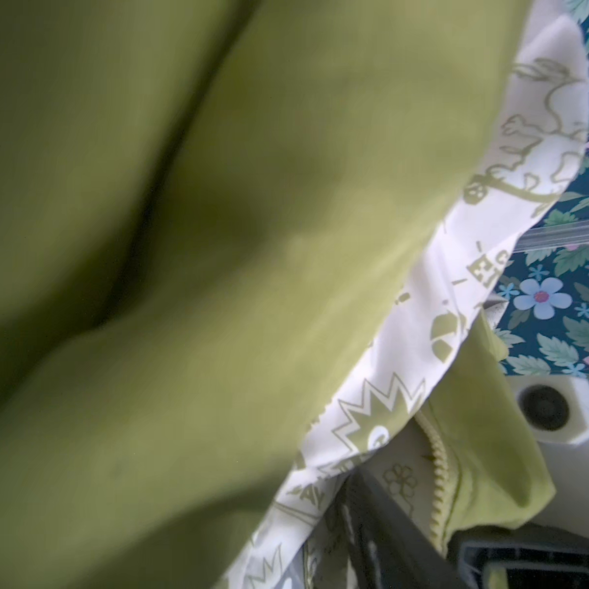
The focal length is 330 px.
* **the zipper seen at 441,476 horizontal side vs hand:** right
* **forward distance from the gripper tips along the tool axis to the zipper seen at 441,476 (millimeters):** 17
